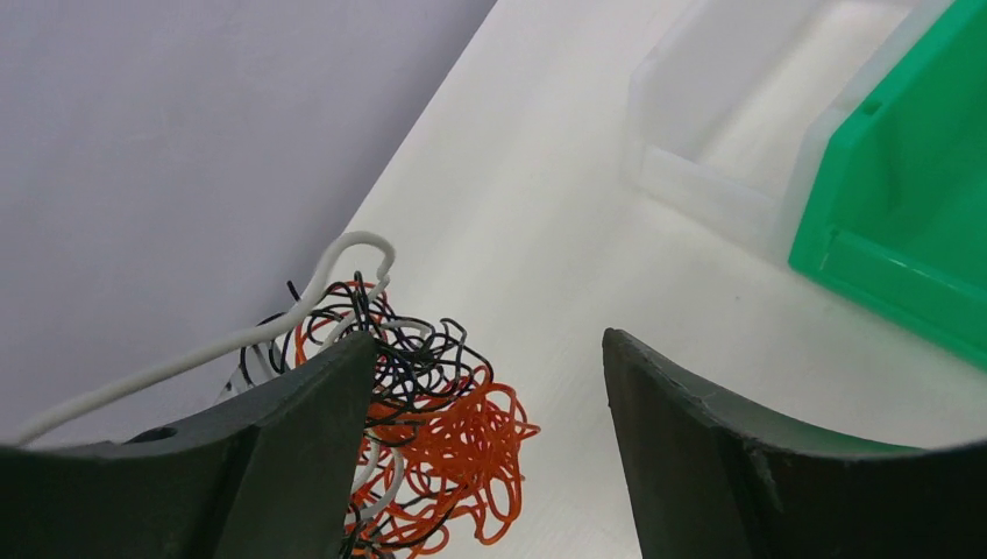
How much space is there between your fingertips and the bright green tray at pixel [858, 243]? Answer in a sentence. -> The bright green tray sits 6.8 inches from the gripper's fingertips.
